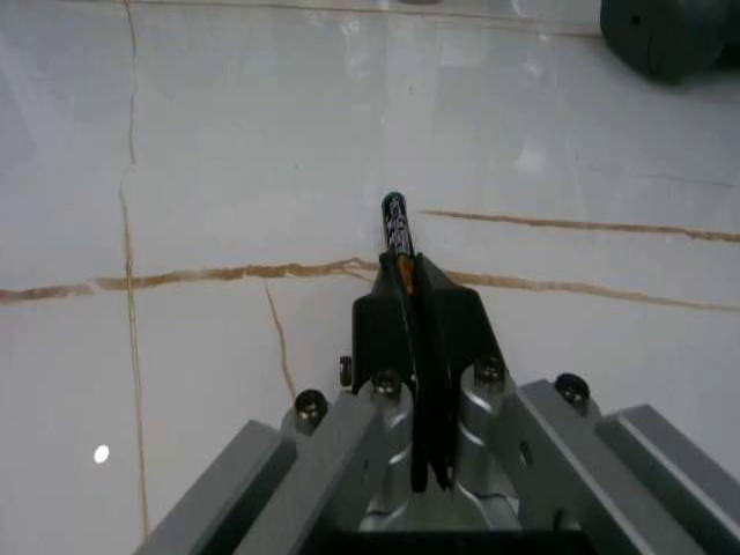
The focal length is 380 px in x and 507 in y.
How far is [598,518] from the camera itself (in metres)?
0.062

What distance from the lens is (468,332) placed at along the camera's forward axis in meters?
0.107

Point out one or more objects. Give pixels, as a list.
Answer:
- thin dark flat scrap (393, 226)

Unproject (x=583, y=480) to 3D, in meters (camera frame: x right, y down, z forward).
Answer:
(0.037, 0.026, 0.064)

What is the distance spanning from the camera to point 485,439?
90 millimetres

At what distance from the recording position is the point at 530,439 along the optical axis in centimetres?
7.7

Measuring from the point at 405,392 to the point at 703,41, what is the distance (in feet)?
0.879

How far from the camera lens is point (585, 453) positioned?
0.068 meters

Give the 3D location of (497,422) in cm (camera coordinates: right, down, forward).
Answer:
(3.1, 2.5, 8.8)

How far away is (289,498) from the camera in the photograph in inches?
2.52

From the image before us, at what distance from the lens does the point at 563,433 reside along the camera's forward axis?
0.235ft

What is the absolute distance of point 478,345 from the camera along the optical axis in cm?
10.4
